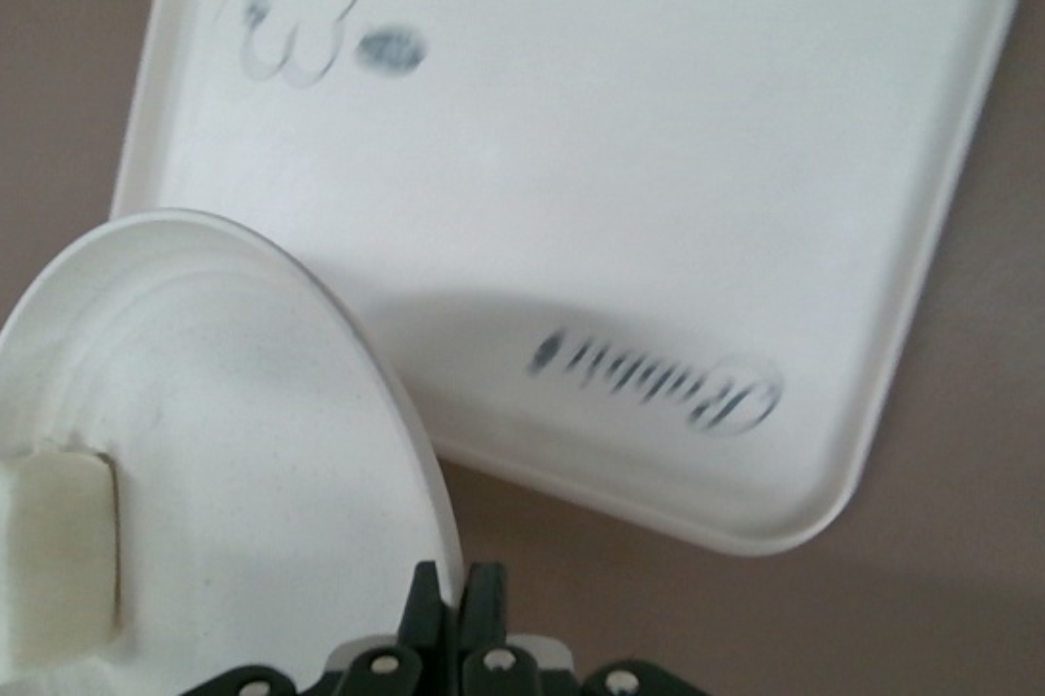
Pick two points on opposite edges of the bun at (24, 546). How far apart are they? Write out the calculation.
Physical size ≈ 6.4 cm
Endpoints: (22, 458), (28, 678)
Size in the image = √((28 - 22)² + (678 - 458)²) = 220 px
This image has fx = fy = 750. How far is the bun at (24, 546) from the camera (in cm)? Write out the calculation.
Depth = focal length · physical size / size in the image = 750 · 6.4 / 220 = 21.8 cm
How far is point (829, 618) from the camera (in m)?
0.25
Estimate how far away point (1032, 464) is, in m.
0.23
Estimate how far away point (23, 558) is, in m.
0.22
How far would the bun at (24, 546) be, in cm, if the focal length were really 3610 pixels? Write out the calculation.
Depth = focal length · physical size / size in the image = 3610 · 6.4 / 220 = 105.0 cm
